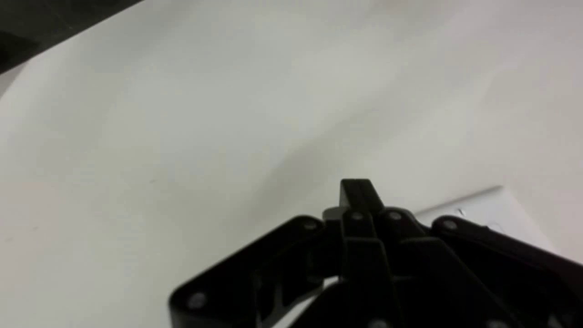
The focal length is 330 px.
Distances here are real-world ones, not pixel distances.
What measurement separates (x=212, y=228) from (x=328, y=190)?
11.3cm

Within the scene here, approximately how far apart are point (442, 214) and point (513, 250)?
0.441ft

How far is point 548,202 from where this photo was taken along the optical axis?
219mm

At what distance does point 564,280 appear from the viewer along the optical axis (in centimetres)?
9.3

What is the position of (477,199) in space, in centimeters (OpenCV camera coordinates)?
(12.8, 2.4, 23.4)

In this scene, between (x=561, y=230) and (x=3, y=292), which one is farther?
(x=3, y=292)

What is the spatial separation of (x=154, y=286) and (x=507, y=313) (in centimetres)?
28.9

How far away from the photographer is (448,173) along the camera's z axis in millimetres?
255

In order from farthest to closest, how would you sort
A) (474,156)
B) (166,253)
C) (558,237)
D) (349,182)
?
(166,253), (474,156), (558,237), (349,182)

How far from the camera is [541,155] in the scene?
0.24 metres

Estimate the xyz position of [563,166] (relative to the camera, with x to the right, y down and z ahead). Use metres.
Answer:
(0.184, 0.000, 0.229)

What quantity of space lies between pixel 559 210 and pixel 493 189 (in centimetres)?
3.8

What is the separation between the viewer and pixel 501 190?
232 millimetres

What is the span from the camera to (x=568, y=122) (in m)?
0.24

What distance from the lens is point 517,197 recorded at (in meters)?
0.23

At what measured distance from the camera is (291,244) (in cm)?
10.8

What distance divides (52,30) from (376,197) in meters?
1.26

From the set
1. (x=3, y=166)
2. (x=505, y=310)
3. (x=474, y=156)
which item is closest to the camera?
(x=505, y=310)

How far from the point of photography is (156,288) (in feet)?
0.96

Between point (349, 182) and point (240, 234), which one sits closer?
point (349, 182)

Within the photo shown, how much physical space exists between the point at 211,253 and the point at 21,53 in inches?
47.70

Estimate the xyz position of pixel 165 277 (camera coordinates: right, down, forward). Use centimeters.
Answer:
(-11.4, 9.9, 29.6)

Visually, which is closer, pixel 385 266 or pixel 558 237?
pixel 385 266
